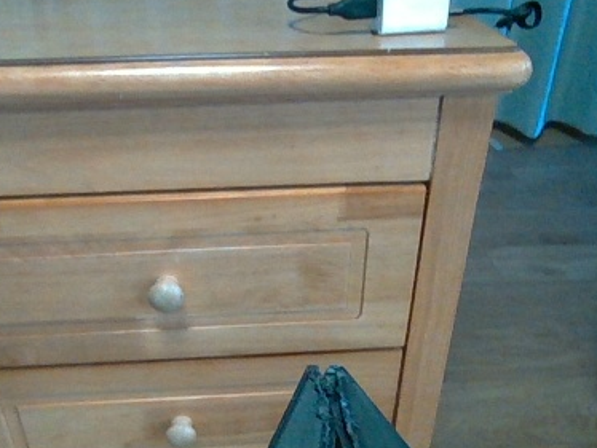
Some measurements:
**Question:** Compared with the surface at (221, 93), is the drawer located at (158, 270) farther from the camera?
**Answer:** yes

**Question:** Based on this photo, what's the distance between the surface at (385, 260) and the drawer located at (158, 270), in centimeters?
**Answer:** 16.5 centimeters

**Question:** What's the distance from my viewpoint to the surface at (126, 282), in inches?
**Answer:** 17.8 inches

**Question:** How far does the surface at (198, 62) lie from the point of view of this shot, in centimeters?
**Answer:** 38.1 centimeters

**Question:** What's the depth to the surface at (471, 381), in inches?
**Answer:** 34.2 inches

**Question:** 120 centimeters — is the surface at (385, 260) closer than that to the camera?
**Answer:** yes

